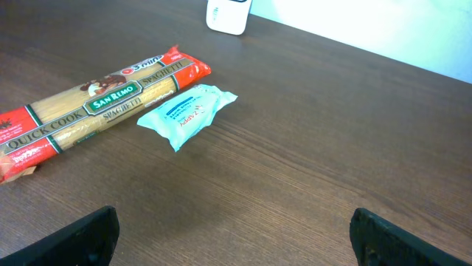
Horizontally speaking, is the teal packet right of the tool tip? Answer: No
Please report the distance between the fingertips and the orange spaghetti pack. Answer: It measures 30.1 centimetres.
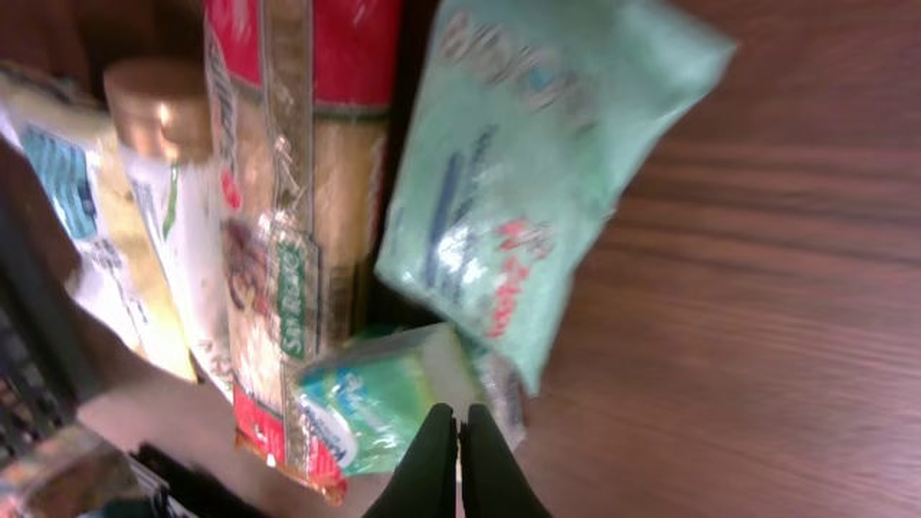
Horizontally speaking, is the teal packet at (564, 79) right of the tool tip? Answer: Yes
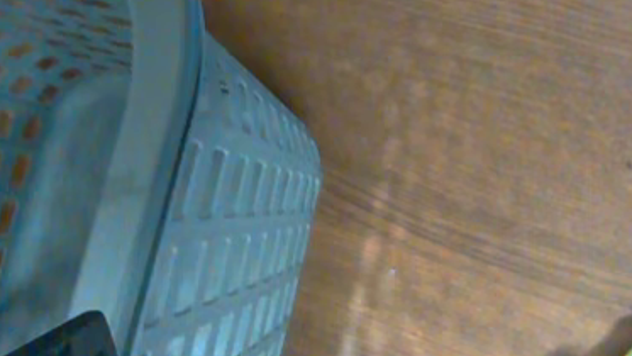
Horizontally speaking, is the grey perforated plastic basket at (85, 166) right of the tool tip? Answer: No
